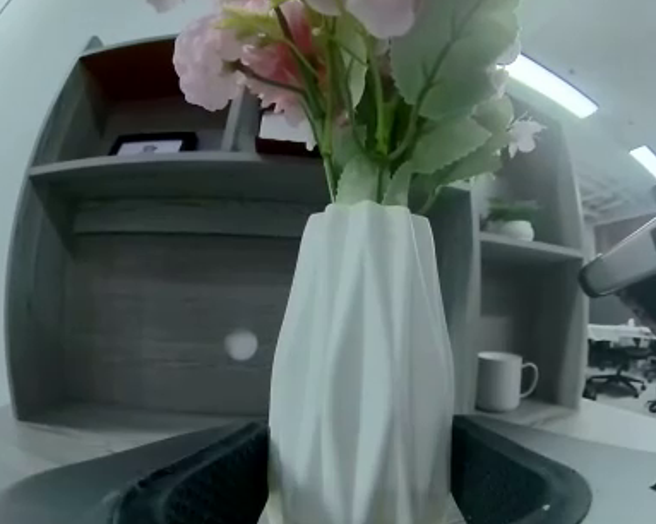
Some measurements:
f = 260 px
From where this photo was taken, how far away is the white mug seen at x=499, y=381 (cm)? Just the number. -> 34.0
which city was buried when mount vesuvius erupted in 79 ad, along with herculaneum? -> that was pompeii.
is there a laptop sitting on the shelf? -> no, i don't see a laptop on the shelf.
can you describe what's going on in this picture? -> a white vase holding pink flowers and green leaves stands between two dark gripper fingers. behind it is a grey shelf unit with a mug, a small potted plant and a framed item on it. there's an office-like space with ceiling lights and a desk chair off to the right.
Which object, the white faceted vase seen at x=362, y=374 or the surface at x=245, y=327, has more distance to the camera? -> surface at x=245, y=327
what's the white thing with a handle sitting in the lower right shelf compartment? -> it's a mug.
